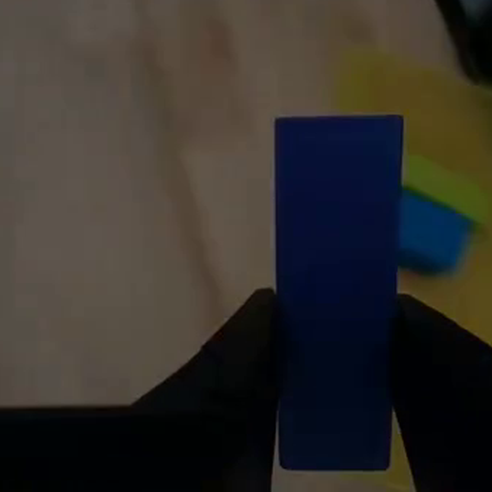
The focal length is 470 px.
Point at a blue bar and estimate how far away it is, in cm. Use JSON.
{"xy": [337, 276], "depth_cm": 8.4}
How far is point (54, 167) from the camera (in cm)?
24.8
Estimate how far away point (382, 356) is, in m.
0.089
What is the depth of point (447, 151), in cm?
26.6
